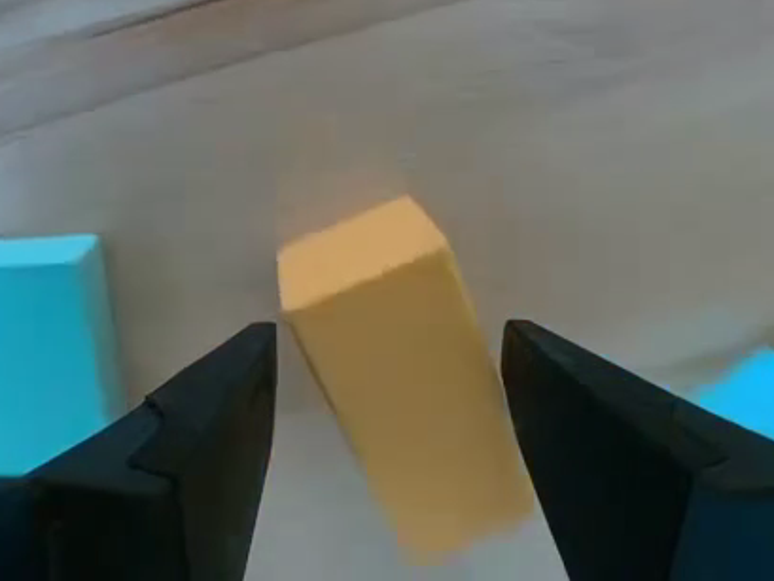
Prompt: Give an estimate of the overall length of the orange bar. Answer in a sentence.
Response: Along its longest axis, the orange bar measures 2.6 inches.

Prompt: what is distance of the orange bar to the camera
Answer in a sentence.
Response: The distance from the camera to the orange bar is 4.0 inches.

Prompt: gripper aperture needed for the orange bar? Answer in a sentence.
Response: The true width of the orange bar is 1.1 inches.

